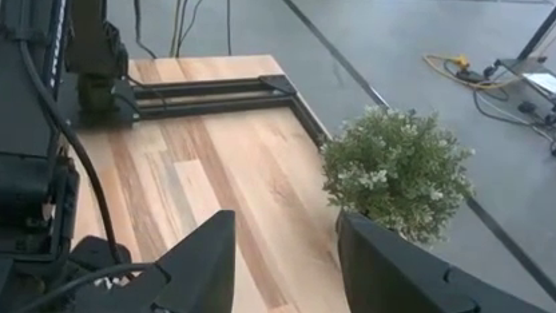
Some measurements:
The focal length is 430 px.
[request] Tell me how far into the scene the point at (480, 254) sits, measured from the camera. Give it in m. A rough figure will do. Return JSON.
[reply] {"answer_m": 1.9}
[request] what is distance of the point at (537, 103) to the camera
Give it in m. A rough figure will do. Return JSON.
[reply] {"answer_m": 3.0}
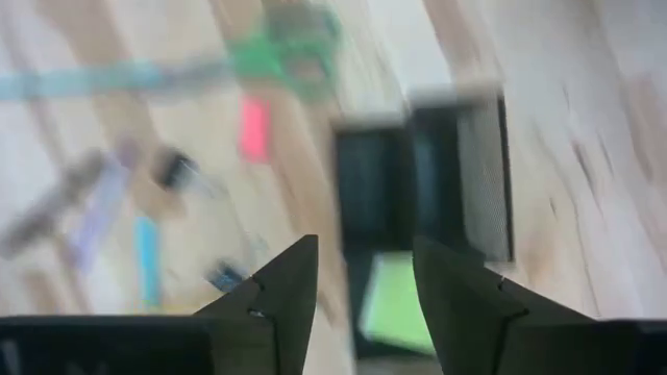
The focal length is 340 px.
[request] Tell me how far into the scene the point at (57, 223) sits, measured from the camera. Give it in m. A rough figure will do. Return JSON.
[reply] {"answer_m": 0.3}
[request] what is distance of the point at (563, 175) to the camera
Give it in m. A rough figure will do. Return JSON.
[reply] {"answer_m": 0.3}
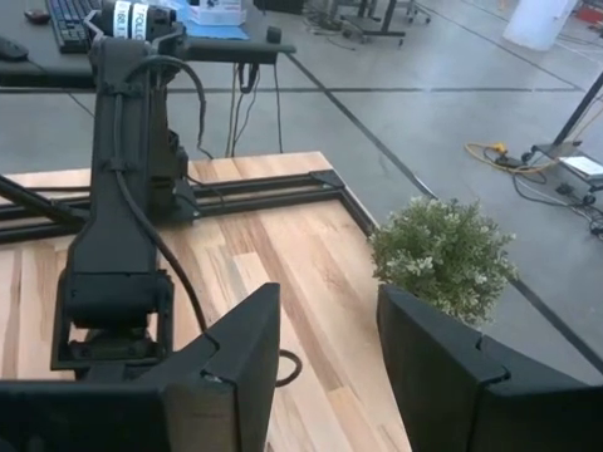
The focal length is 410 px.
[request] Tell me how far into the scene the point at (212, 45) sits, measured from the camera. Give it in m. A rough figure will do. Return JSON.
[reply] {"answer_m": 1.0}
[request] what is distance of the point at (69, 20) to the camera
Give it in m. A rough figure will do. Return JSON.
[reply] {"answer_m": 1.1}
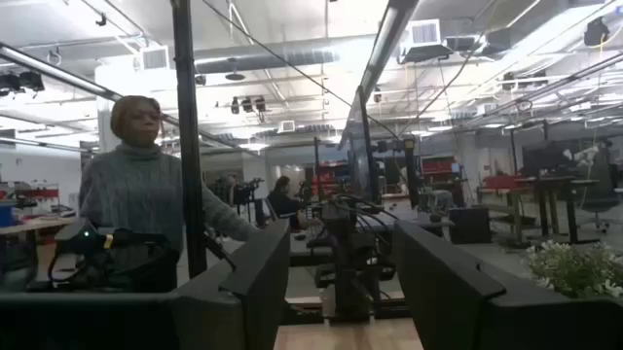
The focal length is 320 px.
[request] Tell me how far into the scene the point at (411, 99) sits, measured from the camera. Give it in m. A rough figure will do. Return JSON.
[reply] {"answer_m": 4.8}
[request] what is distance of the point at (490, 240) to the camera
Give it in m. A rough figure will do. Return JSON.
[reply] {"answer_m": 4.8}
